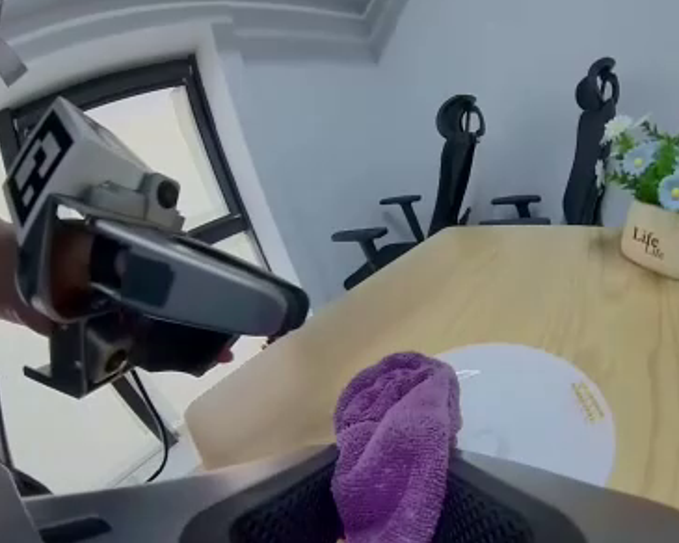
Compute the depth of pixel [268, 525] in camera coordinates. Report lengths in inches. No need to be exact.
2
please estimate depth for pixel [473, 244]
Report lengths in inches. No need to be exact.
18
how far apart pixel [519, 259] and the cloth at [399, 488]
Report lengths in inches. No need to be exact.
15
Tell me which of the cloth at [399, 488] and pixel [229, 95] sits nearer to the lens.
cloth at [399, 488]
